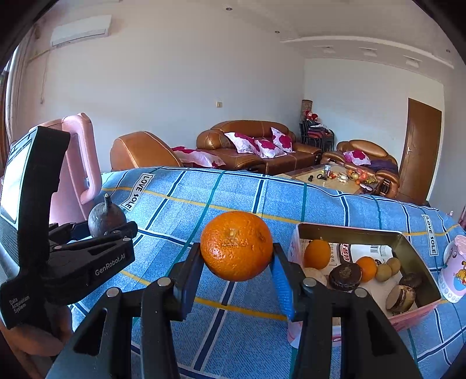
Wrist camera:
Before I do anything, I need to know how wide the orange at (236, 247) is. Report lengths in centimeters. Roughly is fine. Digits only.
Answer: 4
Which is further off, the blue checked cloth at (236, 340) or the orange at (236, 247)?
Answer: blue checked cloth
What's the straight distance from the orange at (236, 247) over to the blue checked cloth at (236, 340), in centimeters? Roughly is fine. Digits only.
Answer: 10
